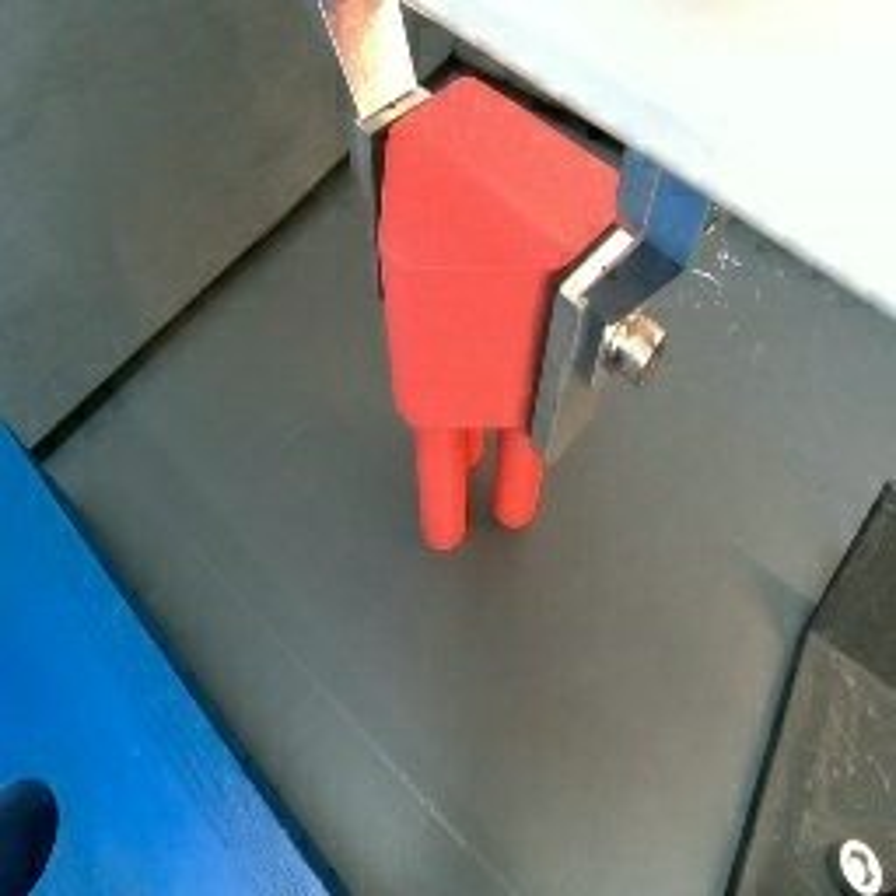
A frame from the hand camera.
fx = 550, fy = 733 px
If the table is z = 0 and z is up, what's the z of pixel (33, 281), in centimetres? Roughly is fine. 4 cm
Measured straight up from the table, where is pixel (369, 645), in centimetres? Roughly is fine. 0 cm
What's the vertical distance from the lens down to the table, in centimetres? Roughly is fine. 17 cm
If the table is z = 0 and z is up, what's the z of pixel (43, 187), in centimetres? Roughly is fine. 5 cm
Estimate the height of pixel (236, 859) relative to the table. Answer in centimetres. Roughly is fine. 5 cm
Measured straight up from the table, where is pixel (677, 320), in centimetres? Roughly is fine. 0 cm
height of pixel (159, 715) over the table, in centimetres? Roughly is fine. 5 cm
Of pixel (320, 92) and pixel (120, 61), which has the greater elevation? Pixel (120, 61)
